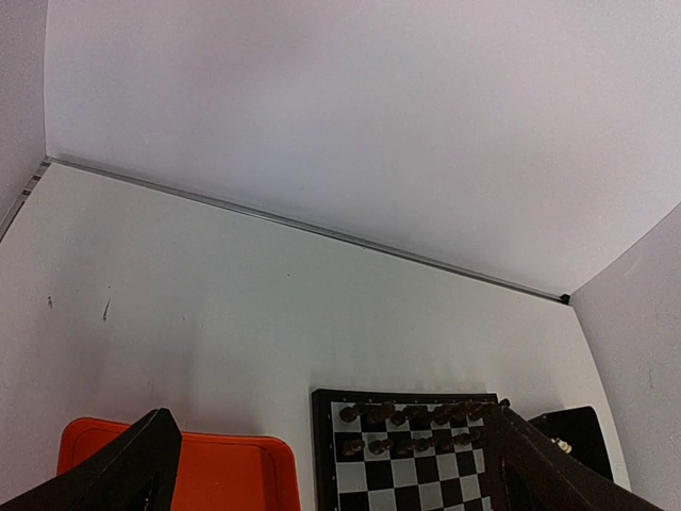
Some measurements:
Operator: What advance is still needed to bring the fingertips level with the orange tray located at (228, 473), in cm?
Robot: 10.0cm more.
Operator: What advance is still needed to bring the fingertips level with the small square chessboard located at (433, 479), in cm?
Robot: 13.4cm more.
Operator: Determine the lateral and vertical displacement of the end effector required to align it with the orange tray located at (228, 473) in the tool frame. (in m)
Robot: It's 0.091m left and 0.209m down in the gripper's frame.
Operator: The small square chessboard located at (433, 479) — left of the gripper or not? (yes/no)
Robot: no
